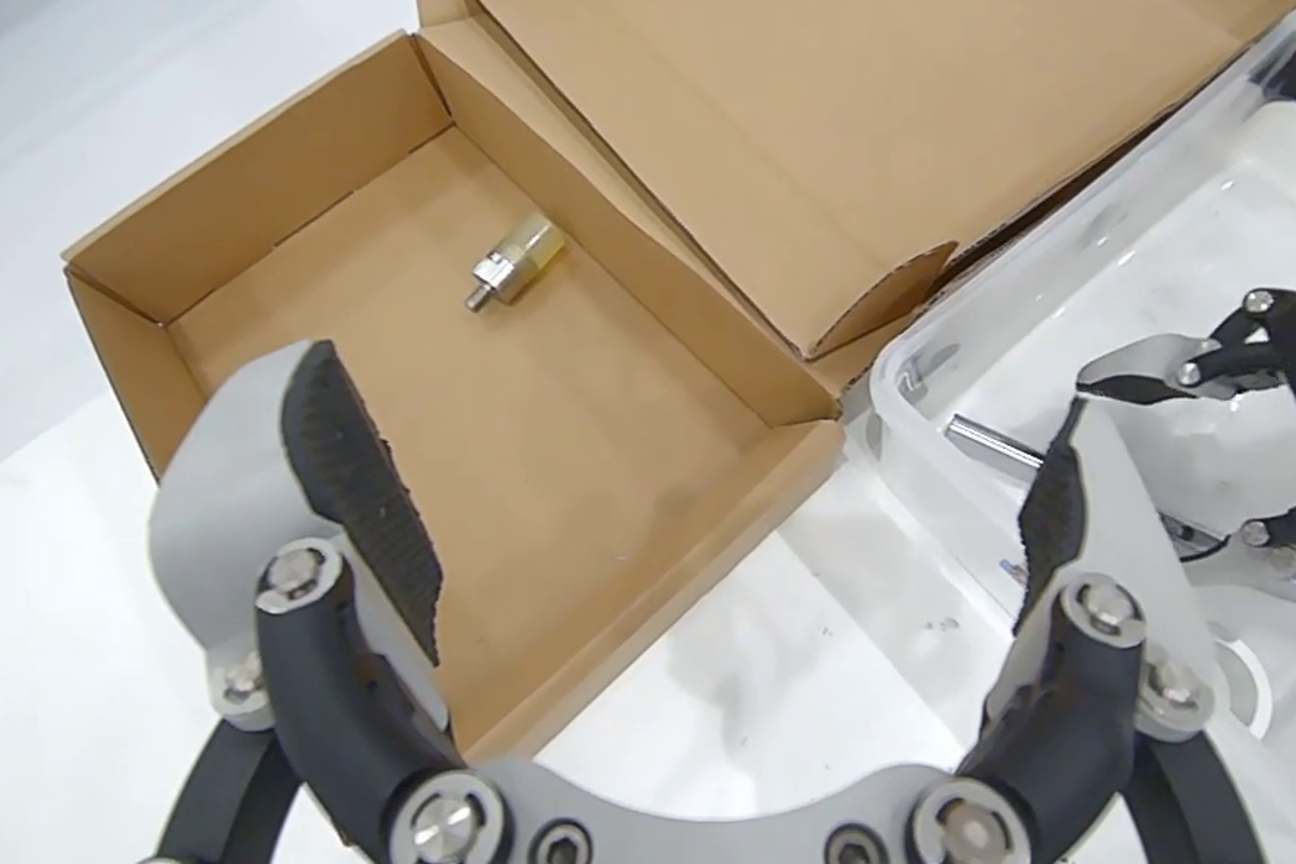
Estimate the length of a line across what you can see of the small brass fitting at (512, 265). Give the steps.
True span ≈ 6.1 cm
Edges: (469, 309), (553, 224)
Span in the image = √((553 - 469)² + (309 - 224)²) = 120 px
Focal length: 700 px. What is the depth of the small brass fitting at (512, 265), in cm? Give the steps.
Depth = focal length × true span / span in the image = 700 × 6.1 / 120 = 35.6 cm
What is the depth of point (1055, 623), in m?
0.08
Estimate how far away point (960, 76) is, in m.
0.33
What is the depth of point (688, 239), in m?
0.29
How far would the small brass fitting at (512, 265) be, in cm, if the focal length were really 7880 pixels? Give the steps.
Depth = focal length × true span / span in the image = 7880 × 6.1 / 120 = 400.6 cm
